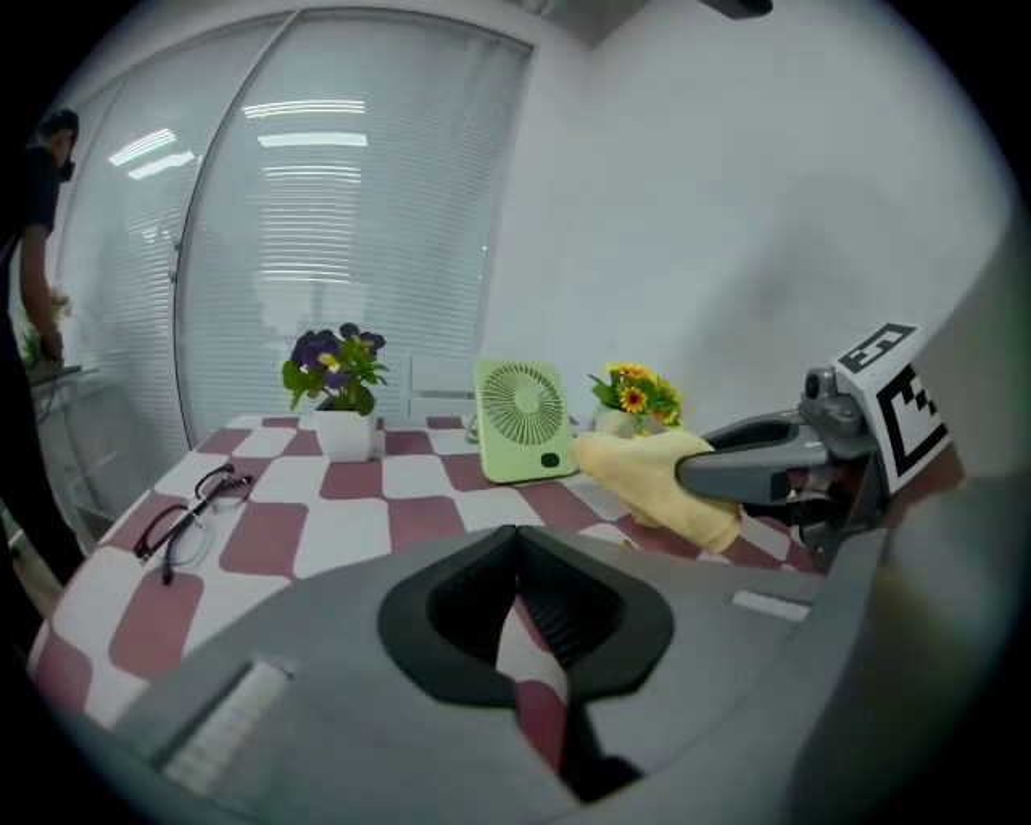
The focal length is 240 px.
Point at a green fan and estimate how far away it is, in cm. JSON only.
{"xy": [522, 421], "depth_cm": 29.6}
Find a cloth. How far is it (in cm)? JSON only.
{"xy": [661, 476], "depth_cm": 16.2}
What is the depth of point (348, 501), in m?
0.189
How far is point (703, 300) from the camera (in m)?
0.402
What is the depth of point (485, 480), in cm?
27.1
